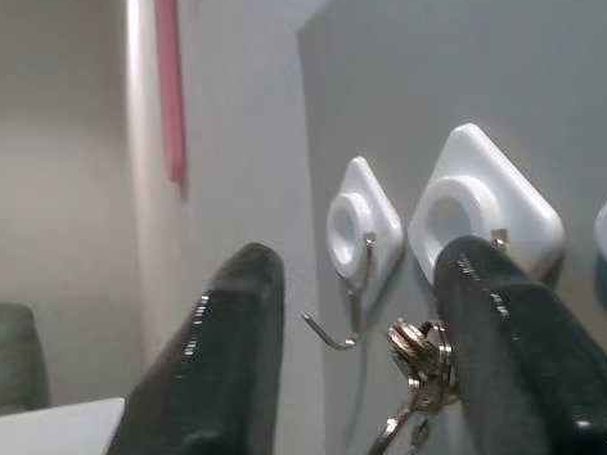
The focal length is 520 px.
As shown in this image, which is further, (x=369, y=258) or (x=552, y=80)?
(x=369, y=258)

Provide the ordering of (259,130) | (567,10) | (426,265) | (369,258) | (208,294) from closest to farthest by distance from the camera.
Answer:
(208,294) → (567,10) → (426,265) → (369,258) → (259,130)

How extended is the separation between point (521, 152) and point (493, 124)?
0.011m

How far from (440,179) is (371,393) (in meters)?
0.081

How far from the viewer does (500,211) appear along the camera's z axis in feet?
0.370

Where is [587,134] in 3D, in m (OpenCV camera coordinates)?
(0.053, -0.017, 0.094)

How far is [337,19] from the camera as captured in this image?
194 millimetres

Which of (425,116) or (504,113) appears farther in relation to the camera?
(425,116)

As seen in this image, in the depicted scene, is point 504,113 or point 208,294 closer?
point 208,294

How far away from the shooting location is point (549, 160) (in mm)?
103

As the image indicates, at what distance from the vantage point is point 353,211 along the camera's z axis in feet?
0.568

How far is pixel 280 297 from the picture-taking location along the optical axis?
9.3cm

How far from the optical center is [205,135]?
1.528 feet

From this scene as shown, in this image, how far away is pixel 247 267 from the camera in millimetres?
88

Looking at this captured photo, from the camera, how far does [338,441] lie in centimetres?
20.0

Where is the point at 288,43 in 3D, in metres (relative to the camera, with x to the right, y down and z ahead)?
(-0.007, -0.088, 0.250)

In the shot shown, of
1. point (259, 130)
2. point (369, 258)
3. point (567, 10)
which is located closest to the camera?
point (567, 10)

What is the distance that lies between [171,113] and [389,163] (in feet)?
1.550

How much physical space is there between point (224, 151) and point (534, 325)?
0.344 m

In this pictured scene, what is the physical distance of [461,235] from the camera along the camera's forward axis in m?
0.122

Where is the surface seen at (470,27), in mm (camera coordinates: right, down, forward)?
(40, -48, 124)

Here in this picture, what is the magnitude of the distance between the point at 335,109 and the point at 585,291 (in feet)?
0.414

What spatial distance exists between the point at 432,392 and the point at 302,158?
13.9cm
